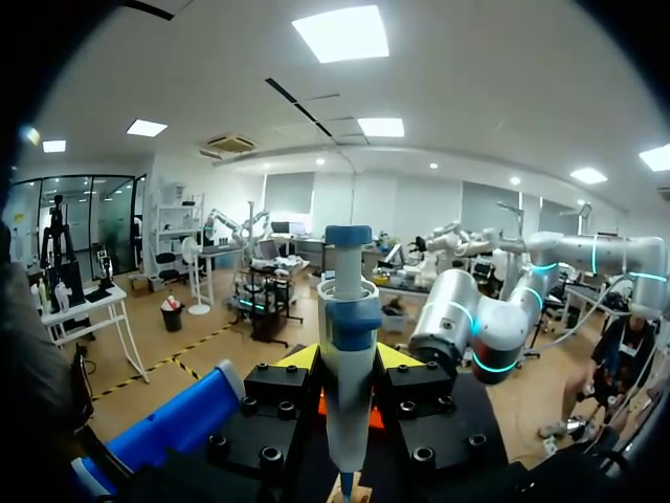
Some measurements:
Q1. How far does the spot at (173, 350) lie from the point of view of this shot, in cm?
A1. roughly 152.5 cm

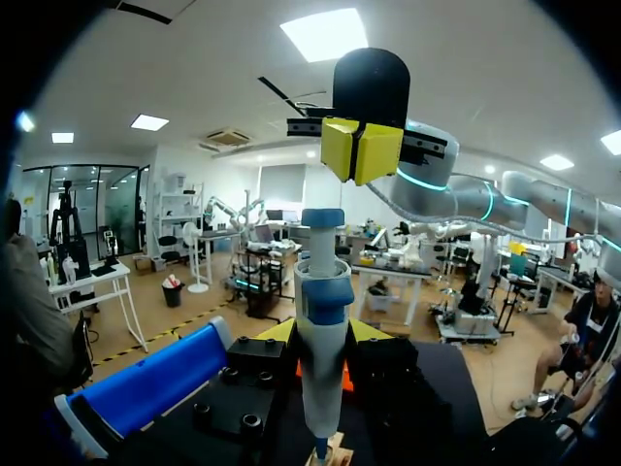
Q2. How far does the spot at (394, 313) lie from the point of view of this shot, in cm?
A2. roughly 235.1 cm

